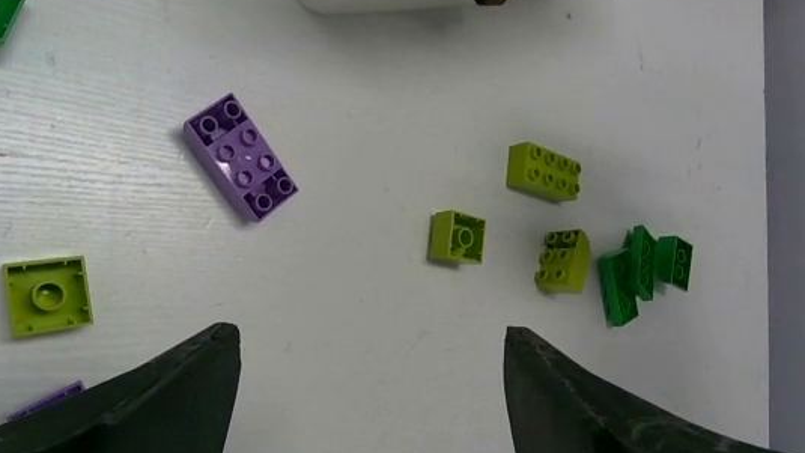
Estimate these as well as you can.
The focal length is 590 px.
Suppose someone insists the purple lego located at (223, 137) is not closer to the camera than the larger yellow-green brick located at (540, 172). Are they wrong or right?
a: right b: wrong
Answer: b: wrong
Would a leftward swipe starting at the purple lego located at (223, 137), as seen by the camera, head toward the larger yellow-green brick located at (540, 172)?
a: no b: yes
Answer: a: no
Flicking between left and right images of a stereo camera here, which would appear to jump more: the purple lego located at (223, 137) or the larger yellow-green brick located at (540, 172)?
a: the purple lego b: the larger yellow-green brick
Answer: a: the purple lego
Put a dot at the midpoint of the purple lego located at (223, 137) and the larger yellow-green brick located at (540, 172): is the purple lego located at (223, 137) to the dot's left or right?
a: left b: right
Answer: a: left
